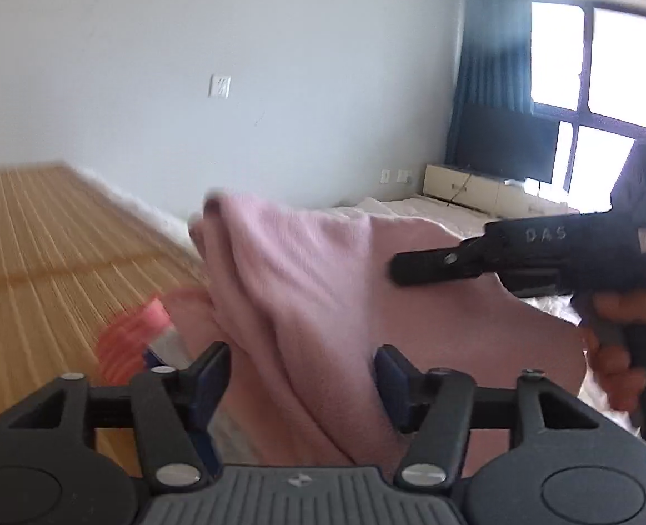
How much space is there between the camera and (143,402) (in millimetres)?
81

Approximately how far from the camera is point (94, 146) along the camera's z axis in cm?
119.2

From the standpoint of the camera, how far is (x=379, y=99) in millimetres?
2219

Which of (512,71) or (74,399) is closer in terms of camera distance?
(74,399)

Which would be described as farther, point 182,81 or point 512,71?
point 512,71

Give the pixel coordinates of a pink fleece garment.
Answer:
(304,284)

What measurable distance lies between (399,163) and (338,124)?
0.658m

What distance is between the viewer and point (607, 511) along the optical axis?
4.6 centimetres

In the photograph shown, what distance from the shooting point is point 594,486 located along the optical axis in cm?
5.2

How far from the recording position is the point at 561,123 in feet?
8.265

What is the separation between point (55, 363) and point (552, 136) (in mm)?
3000

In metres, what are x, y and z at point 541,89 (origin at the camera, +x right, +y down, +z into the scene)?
(1.610, -1.249, 2.558)

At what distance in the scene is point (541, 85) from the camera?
8.344 ft

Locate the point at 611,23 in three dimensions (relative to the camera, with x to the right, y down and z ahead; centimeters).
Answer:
(209.2, -168.4, 206.8)

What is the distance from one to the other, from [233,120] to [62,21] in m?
0.792

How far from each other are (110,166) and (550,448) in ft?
4.801

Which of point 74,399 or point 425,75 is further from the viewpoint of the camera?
point 425,75

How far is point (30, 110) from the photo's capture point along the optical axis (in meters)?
0.980

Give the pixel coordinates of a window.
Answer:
(637, 73)
